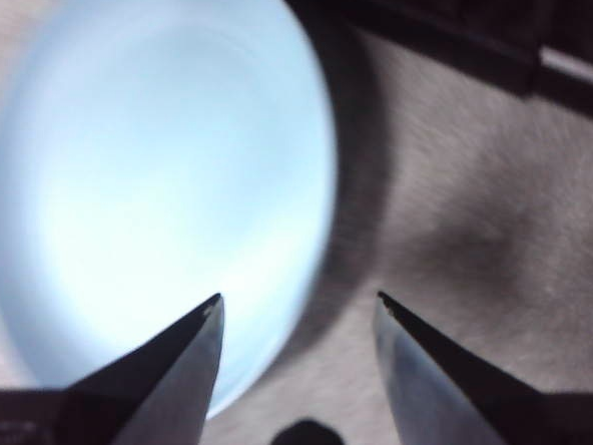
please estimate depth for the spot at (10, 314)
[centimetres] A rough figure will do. Somewhere near 22 centimetres.
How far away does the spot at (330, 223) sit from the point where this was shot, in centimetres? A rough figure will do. The depth is 17 centimetres.
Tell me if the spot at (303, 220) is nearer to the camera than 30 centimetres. Yes
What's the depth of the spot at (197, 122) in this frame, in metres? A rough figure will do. I'd say 0.20 metres.
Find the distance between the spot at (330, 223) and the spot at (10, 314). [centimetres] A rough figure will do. It's about 16 centimetres.
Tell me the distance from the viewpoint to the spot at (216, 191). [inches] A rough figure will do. Roughly 8 inches from the viewpoint.
